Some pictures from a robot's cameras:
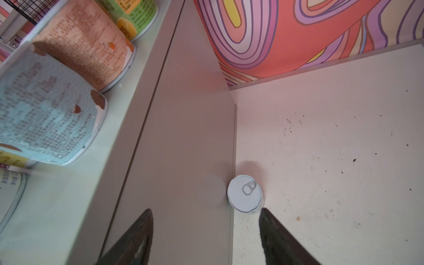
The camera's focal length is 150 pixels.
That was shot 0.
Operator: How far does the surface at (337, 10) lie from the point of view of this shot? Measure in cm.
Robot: Approx. 36.1 cm.
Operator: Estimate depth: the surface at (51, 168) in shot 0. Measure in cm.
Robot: Approx. 14.3 cm.
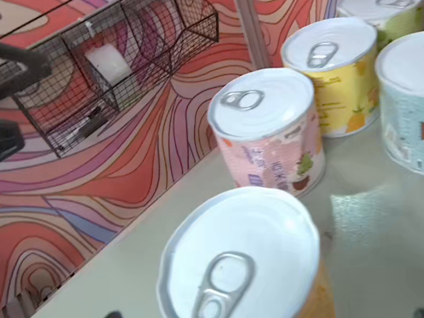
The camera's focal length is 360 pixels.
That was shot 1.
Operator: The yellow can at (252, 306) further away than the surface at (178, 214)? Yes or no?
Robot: No.
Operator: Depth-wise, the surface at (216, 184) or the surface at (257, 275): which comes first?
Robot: The surface at (257, 275).
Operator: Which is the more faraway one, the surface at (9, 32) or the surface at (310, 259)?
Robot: The surface at (9, 32).
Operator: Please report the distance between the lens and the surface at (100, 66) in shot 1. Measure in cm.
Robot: Approx. 61.3 cm.
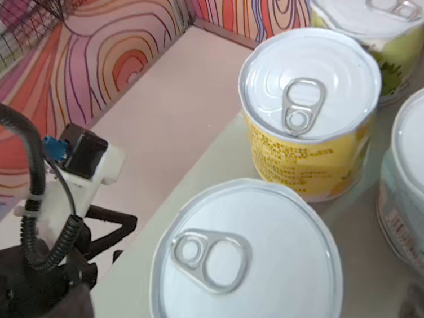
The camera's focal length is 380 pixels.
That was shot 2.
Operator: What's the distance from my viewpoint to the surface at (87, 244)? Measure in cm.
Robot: Approx. 34.5 cm.
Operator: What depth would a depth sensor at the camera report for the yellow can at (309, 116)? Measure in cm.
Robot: Approx. 18.8 cm.
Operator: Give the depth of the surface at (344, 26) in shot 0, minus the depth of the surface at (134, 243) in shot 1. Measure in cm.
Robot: 9.7 cm.
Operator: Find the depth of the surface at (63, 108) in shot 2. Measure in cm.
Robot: Approx. 78.9 cm.
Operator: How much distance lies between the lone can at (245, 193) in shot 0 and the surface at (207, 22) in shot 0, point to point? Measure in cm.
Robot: Approx. 43.8 cm.
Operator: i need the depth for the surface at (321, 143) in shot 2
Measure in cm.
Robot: Approx. 18.1 cm.
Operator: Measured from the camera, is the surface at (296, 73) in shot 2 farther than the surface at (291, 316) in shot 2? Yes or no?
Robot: Yes.
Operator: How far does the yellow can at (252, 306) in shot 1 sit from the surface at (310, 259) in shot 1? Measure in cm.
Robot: Approx. 2.9 cm.
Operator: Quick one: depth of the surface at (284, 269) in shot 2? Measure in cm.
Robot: Approx. 15.7 cm.
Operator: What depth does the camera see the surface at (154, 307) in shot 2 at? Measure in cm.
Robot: Approx. 15.9 cm.
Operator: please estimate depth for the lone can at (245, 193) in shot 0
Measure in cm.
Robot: Approx. 32.7 cm.
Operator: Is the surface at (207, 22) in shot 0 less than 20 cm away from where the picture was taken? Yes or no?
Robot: No.
